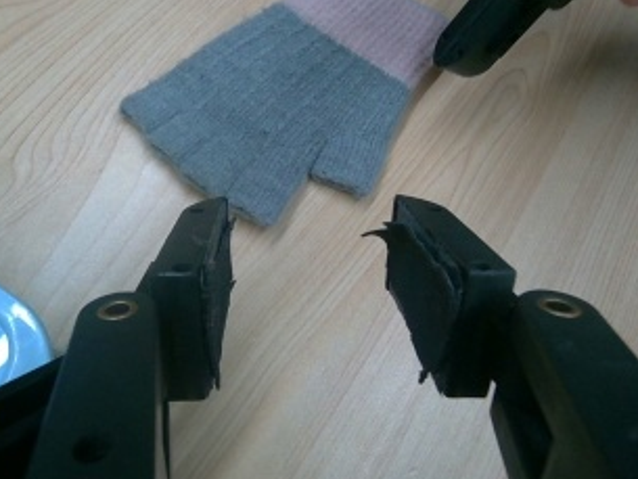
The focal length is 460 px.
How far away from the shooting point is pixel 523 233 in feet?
0.736

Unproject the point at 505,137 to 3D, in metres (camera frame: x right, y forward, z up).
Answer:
(0.095, 0.243, 0.053)

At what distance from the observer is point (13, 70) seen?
20.5cm

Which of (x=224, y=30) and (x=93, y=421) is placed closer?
(x=93, y=421)

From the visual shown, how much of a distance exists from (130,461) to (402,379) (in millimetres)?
152

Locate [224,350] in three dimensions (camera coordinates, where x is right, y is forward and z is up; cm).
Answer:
(-3.7, 17.7, -4.4)

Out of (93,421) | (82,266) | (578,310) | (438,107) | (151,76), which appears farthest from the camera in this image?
(438,107)

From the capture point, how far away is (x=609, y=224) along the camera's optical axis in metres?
0.235

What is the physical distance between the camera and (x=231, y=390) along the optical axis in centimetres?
17.1

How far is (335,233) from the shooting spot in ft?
0.673

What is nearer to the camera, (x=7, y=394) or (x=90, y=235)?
(x=7, y=394)

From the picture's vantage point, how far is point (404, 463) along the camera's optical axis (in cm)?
17.5

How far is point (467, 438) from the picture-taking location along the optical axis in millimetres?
183

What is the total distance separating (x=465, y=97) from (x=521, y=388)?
8.10 inches

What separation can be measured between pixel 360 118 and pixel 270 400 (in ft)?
0.447

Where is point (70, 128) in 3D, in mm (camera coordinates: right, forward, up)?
(-114, 199, 51)

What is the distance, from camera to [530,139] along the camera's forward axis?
0.246 metres

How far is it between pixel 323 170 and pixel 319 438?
0.113 metres

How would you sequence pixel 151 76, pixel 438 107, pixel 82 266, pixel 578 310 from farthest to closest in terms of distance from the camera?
pixel 438 107 → pixel 151 76 → pixel 82 266 → pixel 578 310

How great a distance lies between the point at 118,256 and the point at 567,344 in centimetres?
16.5

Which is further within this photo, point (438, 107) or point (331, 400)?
point (438, 107)

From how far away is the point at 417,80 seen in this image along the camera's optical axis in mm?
243

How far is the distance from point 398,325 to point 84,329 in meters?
0.146
